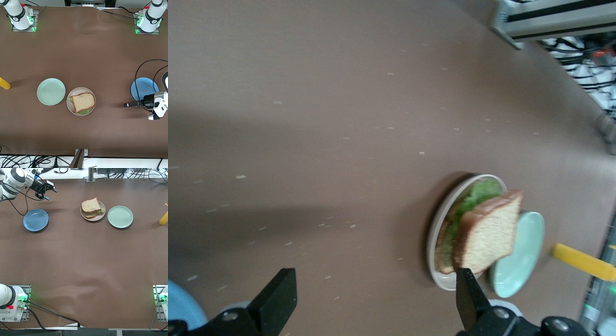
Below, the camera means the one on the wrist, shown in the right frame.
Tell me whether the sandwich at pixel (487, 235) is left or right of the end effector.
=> For the sandwich at pixel (487, 235), it's right.
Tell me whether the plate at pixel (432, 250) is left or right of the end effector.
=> For the plate at pixel (432, 250), it's right.
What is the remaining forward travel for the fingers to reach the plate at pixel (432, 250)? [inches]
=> About 8.6 in, forward only.
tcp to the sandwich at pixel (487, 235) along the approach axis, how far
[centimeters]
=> Still 21.6 cm.
